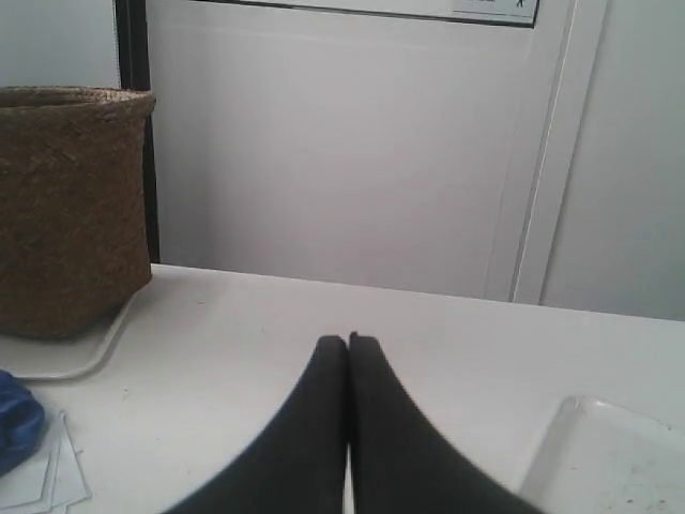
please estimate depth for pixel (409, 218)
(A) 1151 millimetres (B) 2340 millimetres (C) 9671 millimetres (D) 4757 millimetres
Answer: (A) 1151 millimetres
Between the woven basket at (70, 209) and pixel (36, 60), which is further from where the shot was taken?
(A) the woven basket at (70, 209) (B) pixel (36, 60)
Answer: (B) pixel (36, 60)
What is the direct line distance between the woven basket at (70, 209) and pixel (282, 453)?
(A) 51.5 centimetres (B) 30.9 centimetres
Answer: (A) 51.5 centimetres
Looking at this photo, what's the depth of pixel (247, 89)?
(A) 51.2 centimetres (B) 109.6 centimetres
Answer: (B) 109.6 centimetres
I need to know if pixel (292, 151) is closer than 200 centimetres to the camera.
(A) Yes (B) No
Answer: (A) Yes
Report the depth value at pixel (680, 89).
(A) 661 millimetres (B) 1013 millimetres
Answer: (B) 1013 millimetres
